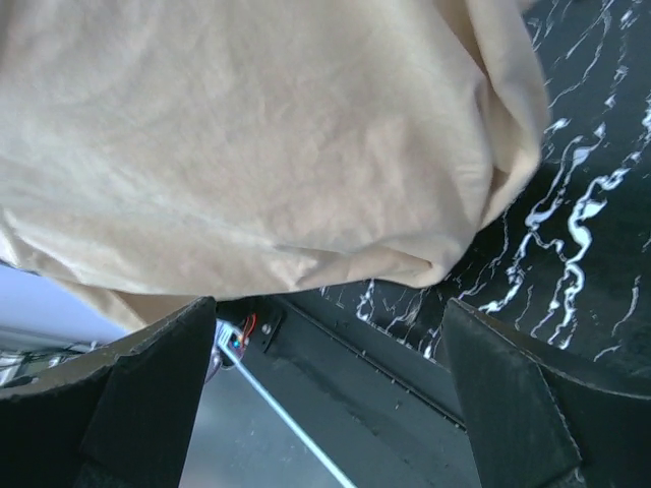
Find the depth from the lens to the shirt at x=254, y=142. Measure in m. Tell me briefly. About 0.20 m from the camera.
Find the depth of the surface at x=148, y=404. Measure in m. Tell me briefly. About 0.09 m from the camera.
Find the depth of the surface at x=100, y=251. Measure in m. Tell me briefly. About 0.28 m from the camera.
